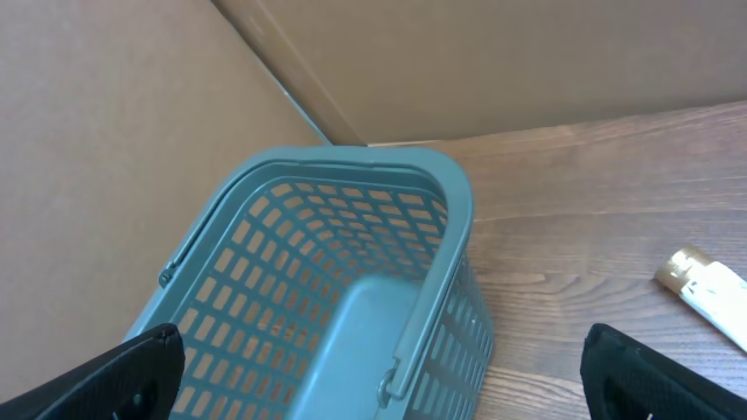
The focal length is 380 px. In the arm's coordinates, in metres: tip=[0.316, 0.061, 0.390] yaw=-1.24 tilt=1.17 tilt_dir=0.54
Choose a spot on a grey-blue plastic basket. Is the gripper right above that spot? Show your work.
Grey-blue plastic basket: pixel (454, 210)
Spot straight below the gripper: below the picture
Offset right in the picture ≈ 0.002 m
Offset up in the picture ≈ 0.125 m
Picture right, in the arm's axes = (cos(yaw), sin(yaw)) = (cos(-1.24), sin(-1.24)) = (0.325, -0.946)
Picture up, in the arm's axes = (-sin(yaw), cos(yaw)) = (0.946, 0.325)
Move = offset right * picture right + offset up * picture up = 0.002 * (0.325, -0.946) + 0.125 * (0.946, 0.325) = (0.119, 0.039) m
New position = tip + move = (0.316, 0.061) + (0.119, 0.039) = (0.435, 0.100) m
Distance to move = sqrt(0.119^2 + 0.039^2) = 0.125 m
Lined up (within 0.02 m)? 0.125 >= 0.02, so no
